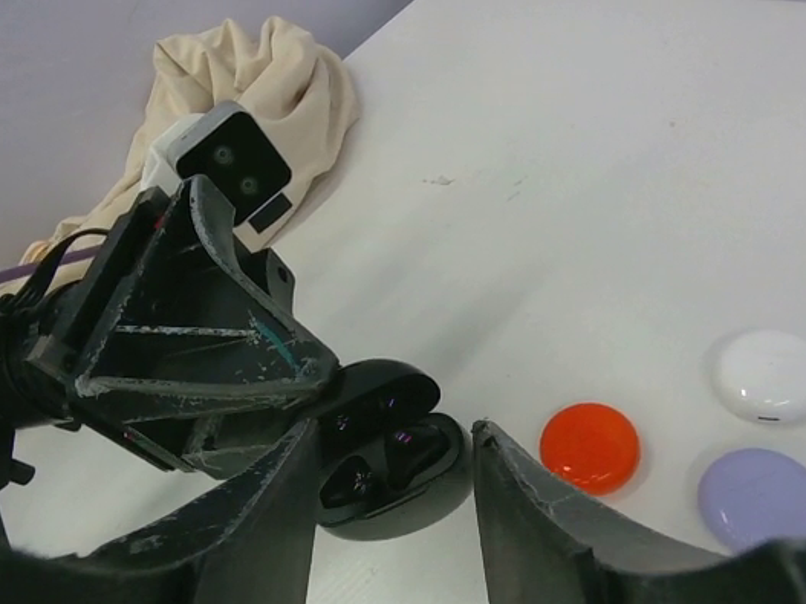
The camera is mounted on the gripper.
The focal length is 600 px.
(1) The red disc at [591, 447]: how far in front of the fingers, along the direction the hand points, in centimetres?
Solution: 7.2 cm.
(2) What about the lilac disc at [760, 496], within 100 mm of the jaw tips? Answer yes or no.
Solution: No.
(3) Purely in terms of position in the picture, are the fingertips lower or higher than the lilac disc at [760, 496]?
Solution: Higher.
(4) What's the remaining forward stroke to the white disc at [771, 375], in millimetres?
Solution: 90 mm.
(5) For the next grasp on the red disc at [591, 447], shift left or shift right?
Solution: Right.
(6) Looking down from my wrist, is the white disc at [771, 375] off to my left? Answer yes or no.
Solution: No.
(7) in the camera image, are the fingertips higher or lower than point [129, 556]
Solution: Higher.
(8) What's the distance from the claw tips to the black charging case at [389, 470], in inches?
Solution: 0.6 in.
